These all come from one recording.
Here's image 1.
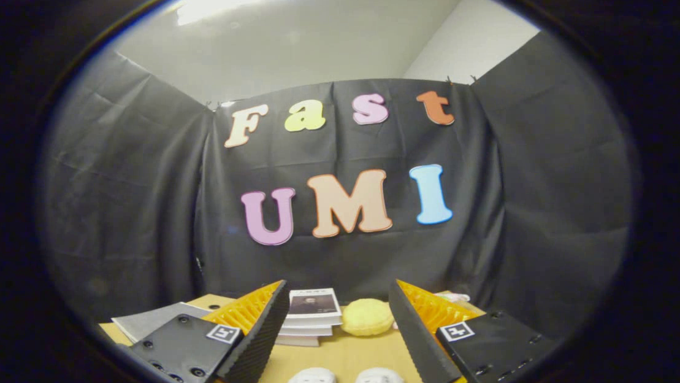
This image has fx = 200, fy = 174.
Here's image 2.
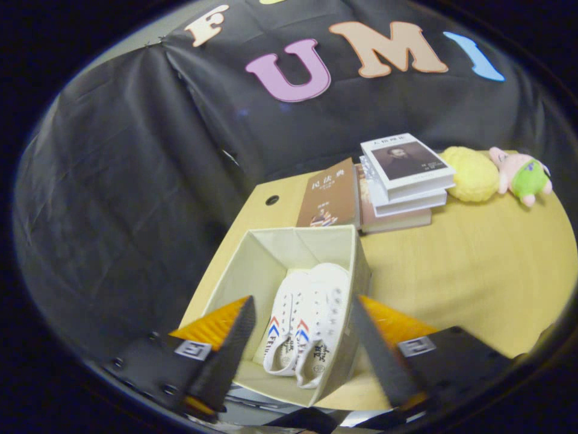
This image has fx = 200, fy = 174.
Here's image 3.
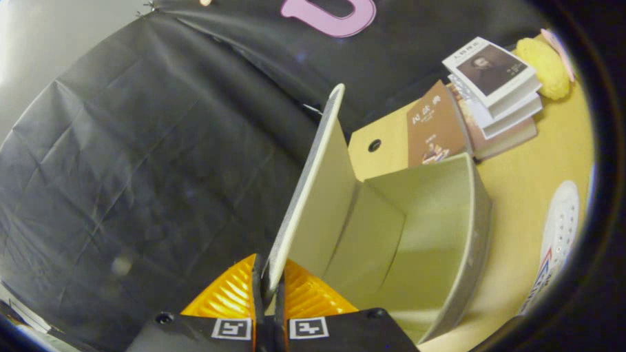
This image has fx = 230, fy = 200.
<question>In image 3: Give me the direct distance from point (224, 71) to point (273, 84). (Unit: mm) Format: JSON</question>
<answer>{"estimate_mm": 241}</answer>
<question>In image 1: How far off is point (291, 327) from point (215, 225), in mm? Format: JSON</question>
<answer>{"estimate_mm": 868}</answer>
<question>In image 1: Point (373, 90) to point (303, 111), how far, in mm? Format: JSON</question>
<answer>{"estimate_mm": 454}</answer>
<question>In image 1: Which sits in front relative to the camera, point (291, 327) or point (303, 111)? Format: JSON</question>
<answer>{"estimate": "point (291, 327)"}</answer>
